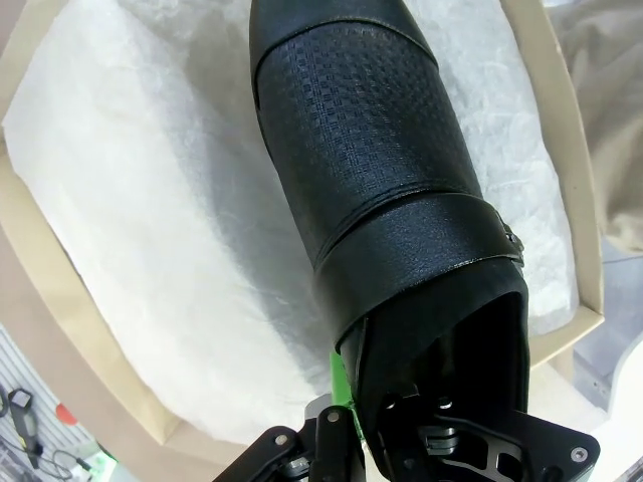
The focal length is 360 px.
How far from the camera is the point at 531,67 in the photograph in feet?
0.61

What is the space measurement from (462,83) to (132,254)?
22.7 cm

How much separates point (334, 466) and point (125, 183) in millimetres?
181

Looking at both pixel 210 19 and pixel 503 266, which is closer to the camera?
pixel 503 266

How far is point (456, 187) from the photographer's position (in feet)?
0.35

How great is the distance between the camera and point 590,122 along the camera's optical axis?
0.980 ft

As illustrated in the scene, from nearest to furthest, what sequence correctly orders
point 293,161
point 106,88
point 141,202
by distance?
point 293,161, point 106,88, point 141,202

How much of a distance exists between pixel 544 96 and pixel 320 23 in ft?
0.55

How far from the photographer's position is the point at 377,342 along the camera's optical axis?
9.6 cm

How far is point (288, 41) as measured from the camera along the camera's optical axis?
0.365 ft

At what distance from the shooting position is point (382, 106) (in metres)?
0.11

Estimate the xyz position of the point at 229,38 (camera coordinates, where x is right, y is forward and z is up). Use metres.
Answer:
(-0.049, 0.164, 0.109)

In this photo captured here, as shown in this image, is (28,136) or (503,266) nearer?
(503,266)

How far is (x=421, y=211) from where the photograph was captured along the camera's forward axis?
0.10 metres

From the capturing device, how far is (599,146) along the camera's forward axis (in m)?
0.30

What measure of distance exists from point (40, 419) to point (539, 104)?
0.86 m

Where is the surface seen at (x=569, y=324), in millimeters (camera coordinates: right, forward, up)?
(190, 235, -60)

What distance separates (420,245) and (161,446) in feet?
1.38

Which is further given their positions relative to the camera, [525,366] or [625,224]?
[625,224]

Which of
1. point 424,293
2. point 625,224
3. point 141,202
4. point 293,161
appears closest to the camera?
point 424,293

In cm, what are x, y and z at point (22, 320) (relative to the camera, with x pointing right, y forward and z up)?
(-32.7, 29.4, -8.0)

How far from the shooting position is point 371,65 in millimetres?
108

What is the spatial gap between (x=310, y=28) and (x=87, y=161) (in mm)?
164
